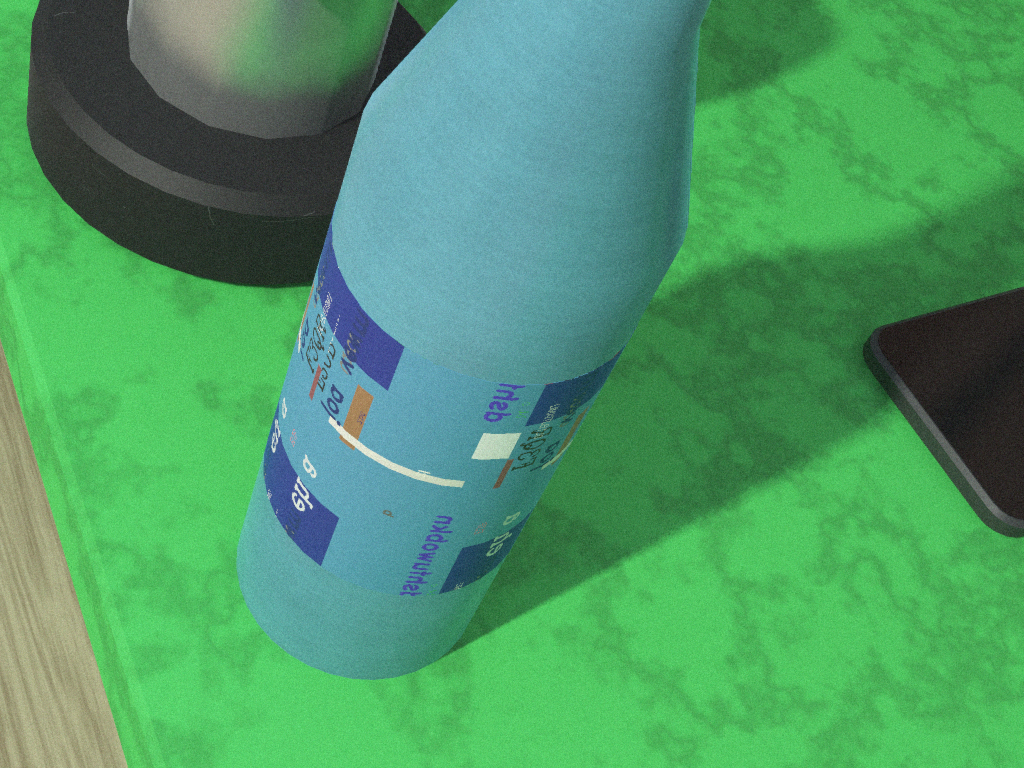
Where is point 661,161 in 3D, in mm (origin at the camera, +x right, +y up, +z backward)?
(24, 35, -232)

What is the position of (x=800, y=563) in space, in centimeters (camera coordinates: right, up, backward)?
(7.9, -4.9, -40.0)

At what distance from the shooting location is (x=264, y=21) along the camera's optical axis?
0.36 meters

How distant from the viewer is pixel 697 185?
1.591 feet

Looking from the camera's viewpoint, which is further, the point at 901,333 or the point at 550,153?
the point at 901,333

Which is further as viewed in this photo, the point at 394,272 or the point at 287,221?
the point at 287,221

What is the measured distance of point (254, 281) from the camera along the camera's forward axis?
39.7 centimetres

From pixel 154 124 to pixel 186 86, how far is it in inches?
0.51

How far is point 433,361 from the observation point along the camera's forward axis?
25.2 cm

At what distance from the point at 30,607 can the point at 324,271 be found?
84.3cm

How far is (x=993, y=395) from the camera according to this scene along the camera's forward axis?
0.45 metres

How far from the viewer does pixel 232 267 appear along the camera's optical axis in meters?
0.39

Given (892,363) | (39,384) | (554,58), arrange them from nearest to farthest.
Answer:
1. (554,58)
2. (39,384)
3. (892,363)

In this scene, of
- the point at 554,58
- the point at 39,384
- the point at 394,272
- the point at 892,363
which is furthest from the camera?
the point at 892,363

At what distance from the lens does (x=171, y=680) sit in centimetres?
32.6

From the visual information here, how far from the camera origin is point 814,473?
0.42 meters

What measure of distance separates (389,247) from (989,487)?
25.0 cm

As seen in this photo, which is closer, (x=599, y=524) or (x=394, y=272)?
(x=394, y=272)

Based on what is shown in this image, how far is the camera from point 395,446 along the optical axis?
27.2 cm

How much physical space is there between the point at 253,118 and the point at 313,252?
3.9 centimetres

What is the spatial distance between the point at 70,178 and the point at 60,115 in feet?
0.06

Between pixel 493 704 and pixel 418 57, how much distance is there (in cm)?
16.9

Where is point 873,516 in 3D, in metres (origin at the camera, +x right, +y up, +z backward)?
(0.103, -0.038, -0.418)
